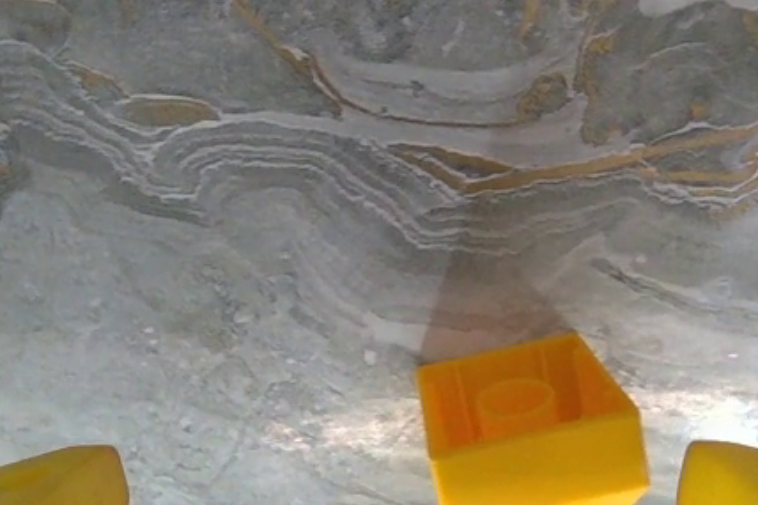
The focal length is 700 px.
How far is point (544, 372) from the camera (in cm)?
12.2
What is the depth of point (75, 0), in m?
0.12
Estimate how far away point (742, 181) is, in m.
0.12
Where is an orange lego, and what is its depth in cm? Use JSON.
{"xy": [535, 440], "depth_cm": 10.0}
